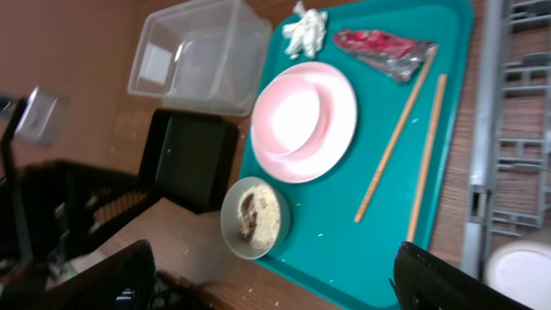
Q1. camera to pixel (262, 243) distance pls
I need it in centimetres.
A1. approx. 43.3 cm

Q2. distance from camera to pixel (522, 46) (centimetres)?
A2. approx. 28.5 cm

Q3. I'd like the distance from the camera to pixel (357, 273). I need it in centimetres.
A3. approx. 35.3 cm

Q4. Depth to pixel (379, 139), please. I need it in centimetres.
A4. approx. 36.3 cm

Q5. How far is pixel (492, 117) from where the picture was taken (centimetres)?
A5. approx. 21.8 cm

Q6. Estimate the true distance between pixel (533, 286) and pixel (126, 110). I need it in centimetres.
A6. approx. 95.0 cm

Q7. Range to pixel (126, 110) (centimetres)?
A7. approx. 86.2 cm

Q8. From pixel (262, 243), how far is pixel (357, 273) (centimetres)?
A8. approx. 14.8 cm

